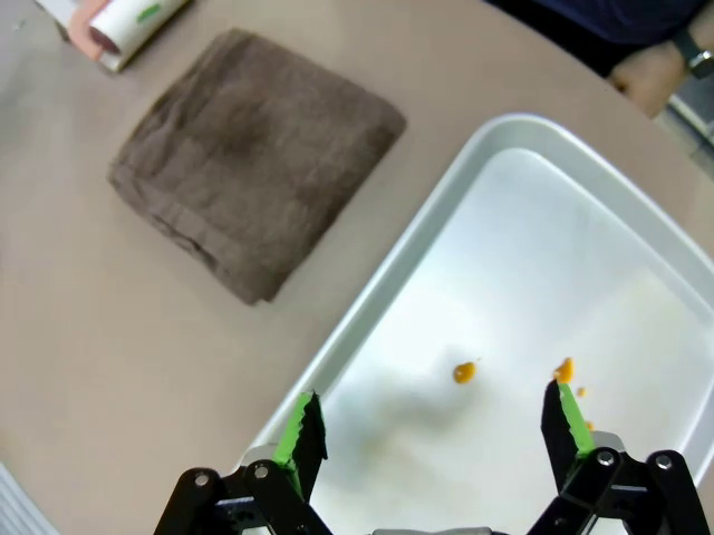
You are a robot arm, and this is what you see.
viewer distance to pixel 48,447 - 23.7 cm
d_depth(pixel 204,139, pixel 562,455) - 15.6 cm
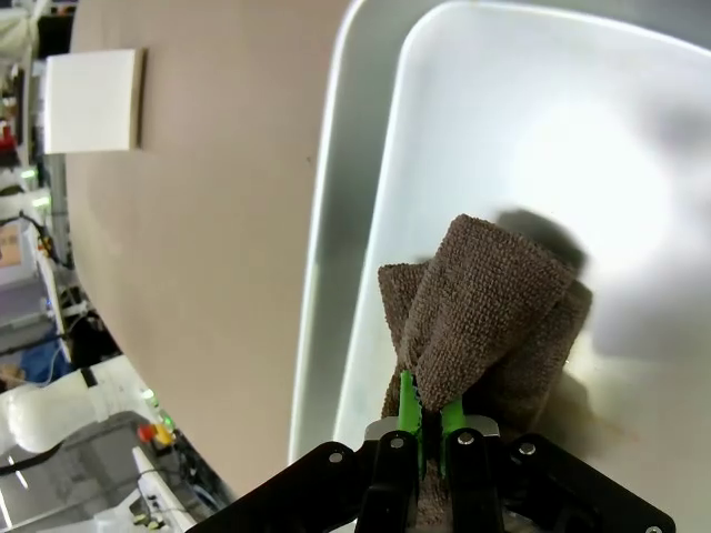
viewer distance to pixel 489,290 - 11.5 cm
d_depth(pixel 73,454, pixel 462,119) - 255.1 cm
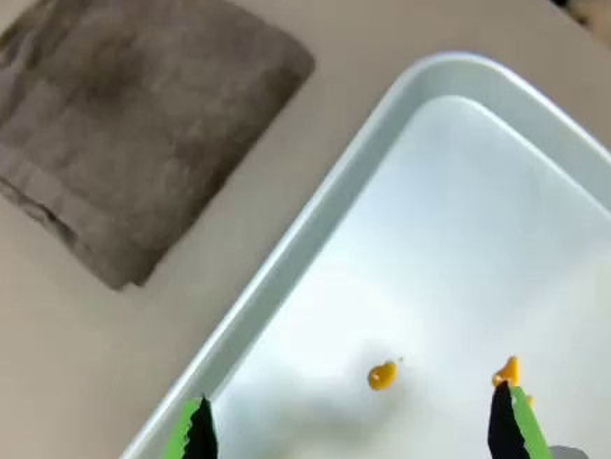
viewer distance to pixel 87,209 - 23.2 cm
